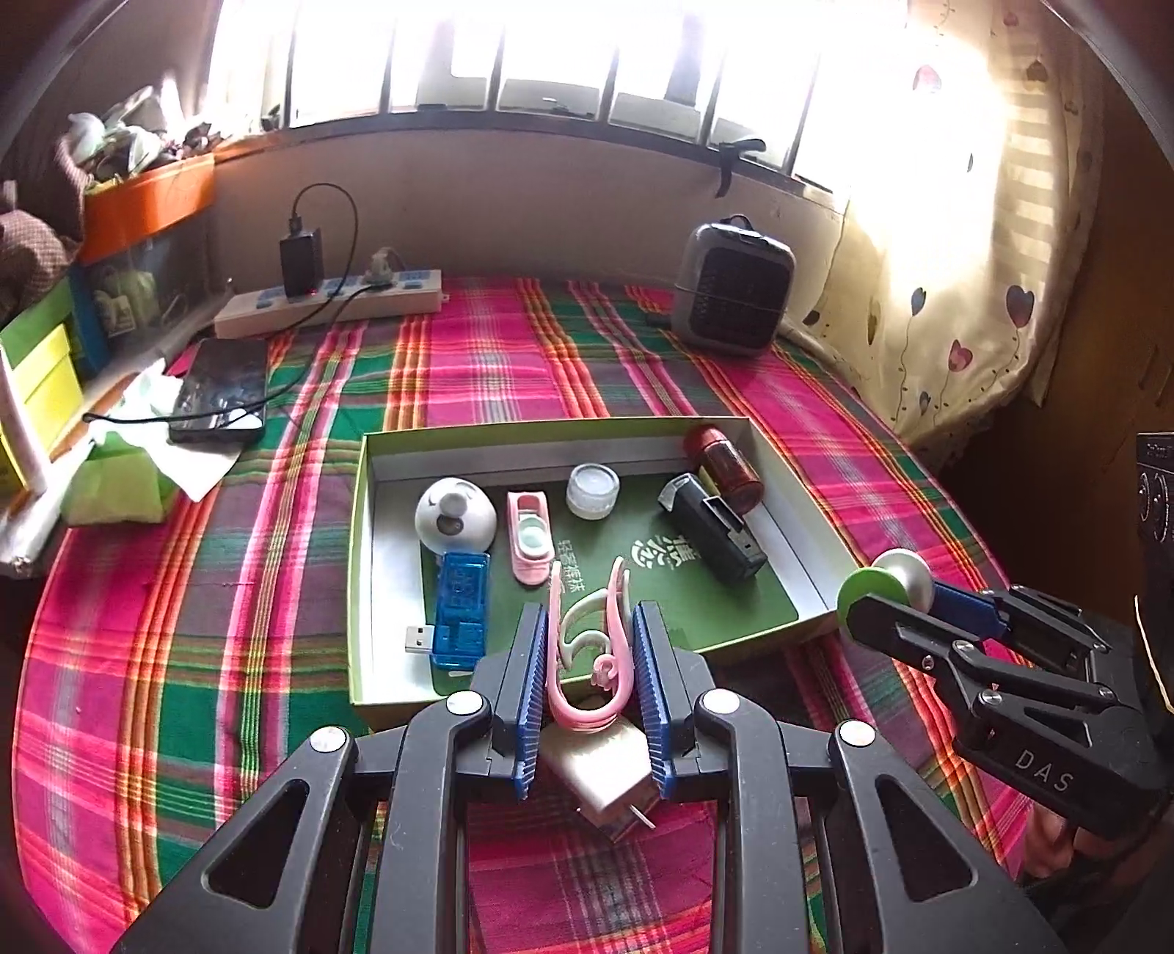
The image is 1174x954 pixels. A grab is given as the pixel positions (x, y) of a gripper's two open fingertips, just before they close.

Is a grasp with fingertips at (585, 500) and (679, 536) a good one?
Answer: No

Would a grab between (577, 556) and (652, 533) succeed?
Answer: No

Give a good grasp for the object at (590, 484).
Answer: [[548, 491], [632, 511]]

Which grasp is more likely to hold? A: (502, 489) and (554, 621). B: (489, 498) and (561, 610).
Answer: A

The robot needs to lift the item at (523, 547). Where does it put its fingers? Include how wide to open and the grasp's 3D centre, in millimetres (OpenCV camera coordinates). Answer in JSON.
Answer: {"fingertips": [[487, 549], [567, 547]], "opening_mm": 40, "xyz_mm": [-28, 24, 221]}

